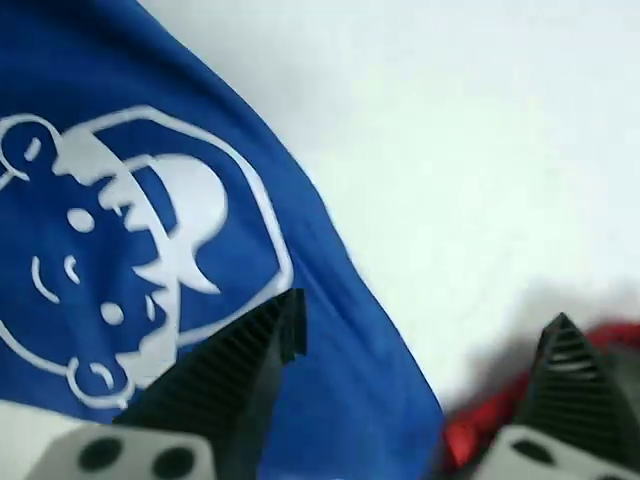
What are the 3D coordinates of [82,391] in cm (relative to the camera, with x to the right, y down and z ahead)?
(-10.6, 7.2, 20.9)

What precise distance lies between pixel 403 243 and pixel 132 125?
0.141m

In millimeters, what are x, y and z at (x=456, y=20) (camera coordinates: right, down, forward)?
(72, -108, 231)

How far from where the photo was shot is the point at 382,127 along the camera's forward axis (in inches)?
8.91

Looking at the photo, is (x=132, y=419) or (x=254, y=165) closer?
(x=132, y=419)

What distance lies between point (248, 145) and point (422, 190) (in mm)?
91

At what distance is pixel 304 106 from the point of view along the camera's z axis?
21.8 centimetres

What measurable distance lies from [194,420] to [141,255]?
0.457 feet

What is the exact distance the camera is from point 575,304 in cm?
25.6

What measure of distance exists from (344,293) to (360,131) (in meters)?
0.081

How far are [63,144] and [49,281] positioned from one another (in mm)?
61

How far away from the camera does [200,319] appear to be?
0.217 meters

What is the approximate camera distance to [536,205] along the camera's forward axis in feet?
0.808

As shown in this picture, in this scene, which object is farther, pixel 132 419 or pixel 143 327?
pixel 143 327

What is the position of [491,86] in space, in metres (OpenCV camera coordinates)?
(0.092, -0.077, 0.236)

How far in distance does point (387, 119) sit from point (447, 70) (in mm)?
41

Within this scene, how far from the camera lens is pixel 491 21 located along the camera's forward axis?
0.235 m

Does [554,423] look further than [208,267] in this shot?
No

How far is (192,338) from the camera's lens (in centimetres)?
21.7

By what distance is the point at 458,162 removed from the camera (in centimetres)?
23.6

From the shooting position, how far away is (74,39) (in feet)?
0.632
